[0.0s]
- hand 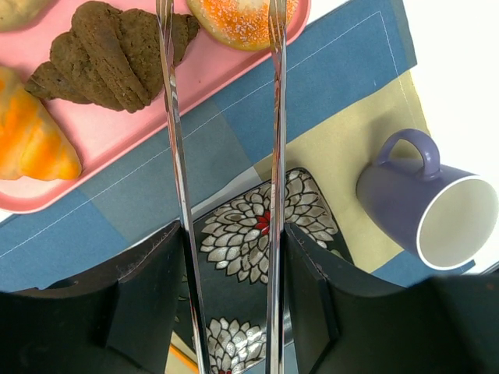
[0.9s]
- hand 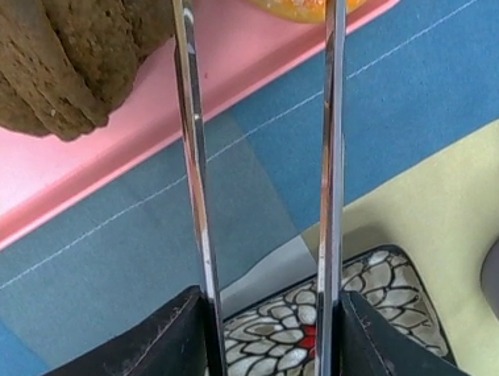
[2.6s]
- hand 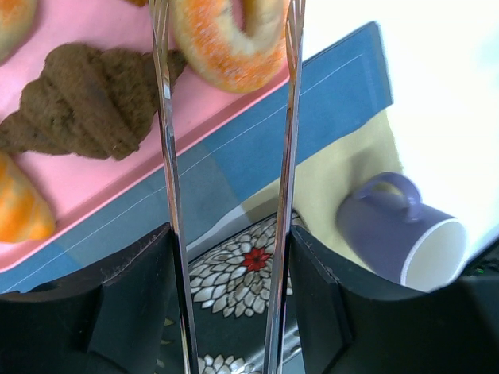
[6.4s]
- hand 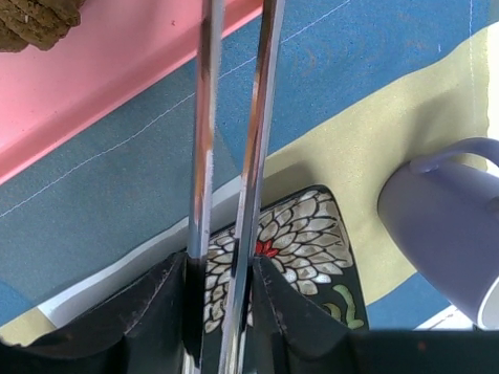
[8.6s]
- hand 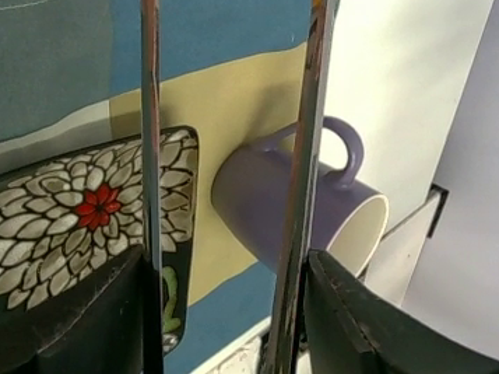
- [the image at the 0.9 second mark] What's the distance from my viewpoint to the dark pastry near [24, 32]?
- roughly 165 millimetres
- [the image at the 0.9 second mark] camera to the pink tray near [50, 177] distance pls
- roughly 220 millimetres
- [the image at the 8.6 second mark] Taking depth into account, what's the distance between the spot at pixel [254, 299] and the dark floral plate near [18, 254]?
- roughly 276 millimetres
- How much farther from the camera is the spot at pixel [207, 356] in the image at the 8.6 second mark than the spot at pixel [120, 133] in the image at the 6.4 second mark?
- 305 millimetres
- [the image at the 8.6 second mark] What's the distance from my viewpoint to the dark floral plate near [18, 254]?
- roughly 276 millimetres
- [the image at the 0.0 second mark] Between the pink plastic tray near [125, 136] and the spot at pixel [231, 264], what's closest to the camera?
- the pink plastic tray near [125, 136]
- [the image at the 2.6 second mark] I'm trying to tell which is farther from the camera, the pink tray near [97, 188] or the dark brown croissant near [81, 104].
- the pink tray
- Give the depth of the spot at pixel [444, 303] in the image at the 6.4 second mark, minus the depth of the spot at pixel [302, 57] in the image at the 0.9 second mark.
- 211 millimetres
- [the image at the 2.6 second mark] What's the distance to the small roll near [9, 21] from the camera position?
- roughly 163 millimetres
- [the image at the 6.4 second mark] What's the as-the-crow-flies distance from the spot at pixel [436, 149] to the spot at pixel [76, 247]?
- roughly 246 millimetres
